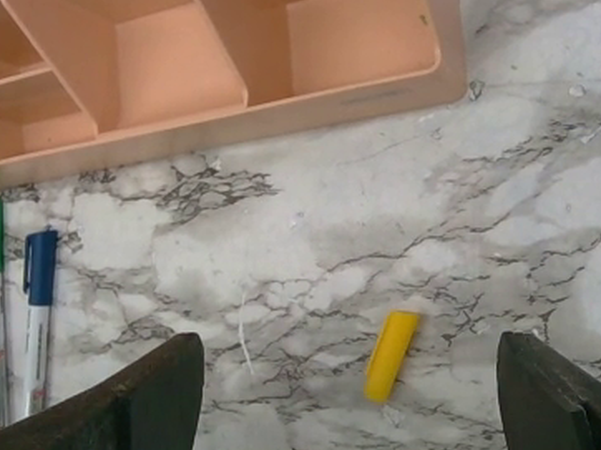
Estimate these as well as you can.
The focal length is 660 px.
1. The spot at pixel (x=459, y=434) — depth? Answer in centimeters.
about 26.5 cm
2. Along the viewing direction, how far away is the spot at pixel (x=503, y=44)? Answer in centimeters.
about 26.9 cm
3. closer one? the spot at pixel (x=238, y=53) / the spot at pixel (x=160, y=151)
the spot at pixel (x=238, y=53)
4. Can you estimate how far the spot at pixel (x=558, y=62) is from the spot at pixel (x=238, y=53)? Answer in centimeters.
about 12.9 cm
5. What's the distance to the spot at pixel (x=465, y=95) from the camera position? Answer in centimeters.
about 27.5 cm
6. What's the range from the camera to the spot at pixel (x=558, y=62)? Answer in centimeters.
about 25.8 cm
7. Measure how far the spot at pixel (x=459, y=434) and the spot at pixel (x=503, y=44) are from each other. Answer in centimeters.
about 16.5 cm
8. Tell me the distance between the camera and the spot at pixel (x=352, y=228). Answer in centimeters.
about 29.5 cm
